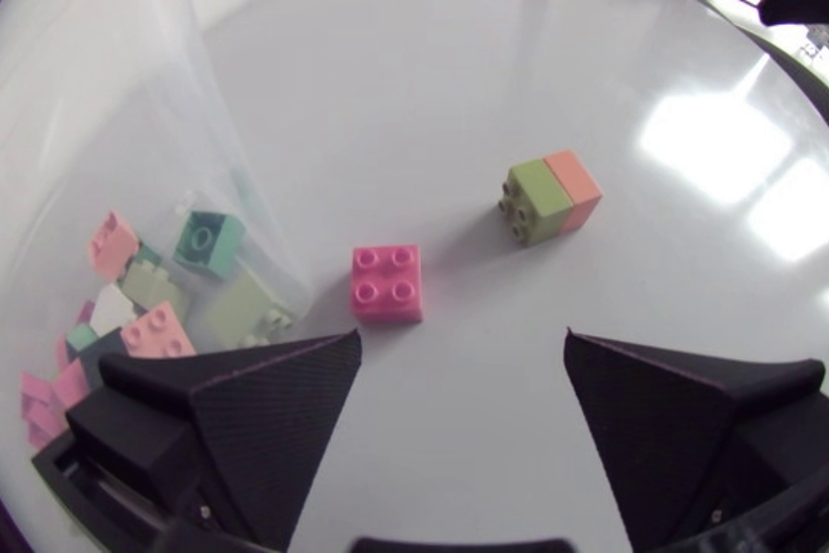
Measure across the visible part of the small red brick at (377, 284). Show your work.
Physical size ≈ 3.1 cm
Edge pixels: (350, 284), (421, 284)
Size in the image = 421 - 350 = 71 px
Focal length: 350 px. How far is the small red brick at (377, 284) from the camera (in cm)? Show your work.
Distance = focal length × physical size / size in the image = 350 × 3.1 / 71 = 15.3 cm
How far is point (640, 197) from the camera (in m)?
0.202
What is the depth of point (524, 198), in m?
0.162
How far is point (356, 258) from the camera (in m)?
0.150
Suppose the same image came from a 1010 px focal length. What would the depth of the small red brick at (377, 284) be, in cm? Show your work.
Distance = focal length × physical size / size in the image = 1010 × 3.1 / 71 = 44.1 cm
